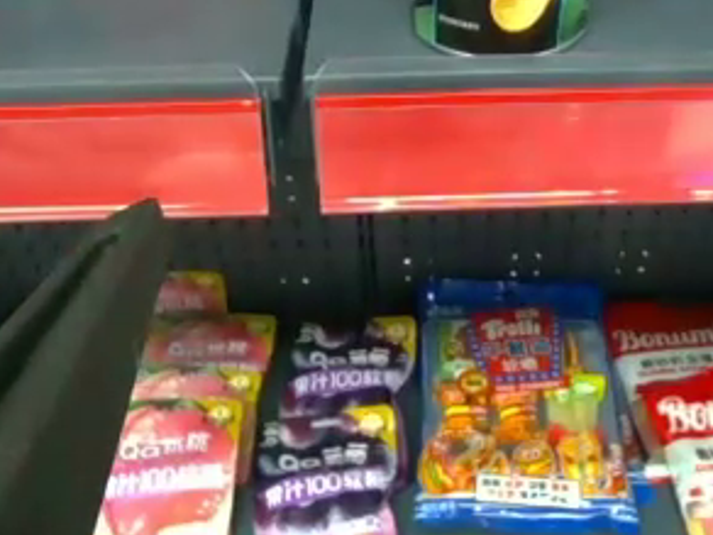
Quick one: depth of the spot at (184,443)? 59.7 cm
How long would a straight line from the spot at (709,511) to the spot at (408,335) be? 26.6 cm
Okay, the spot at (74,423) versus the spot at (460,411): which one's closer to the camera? The spot at (74,423)
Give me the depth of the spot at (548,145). 26.1 cm
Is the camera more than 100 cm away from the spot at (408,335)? No
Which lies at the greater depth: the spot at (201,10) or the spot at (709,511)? The spot at (709,511)
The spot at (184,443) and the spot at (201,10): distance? 36.9 cm
